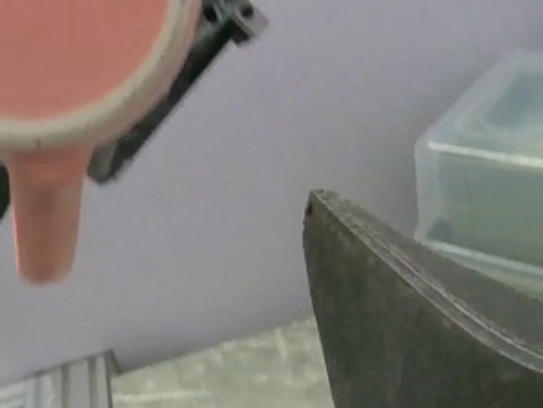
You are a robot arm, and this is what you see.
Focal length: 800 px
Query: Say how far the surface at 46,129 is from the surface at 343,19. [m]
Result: Approx. 0.647 m.
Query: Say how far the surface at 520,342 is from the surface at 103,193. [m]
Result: Approx. 0.717 m.
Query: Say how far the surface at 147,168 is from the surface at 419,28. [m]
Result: Approx. 0.288 m.
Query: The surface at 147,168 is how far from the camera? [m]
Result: Approx. 0.774 m.
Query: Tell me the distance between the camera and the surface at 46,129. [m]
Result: Approx. 0.134 m.
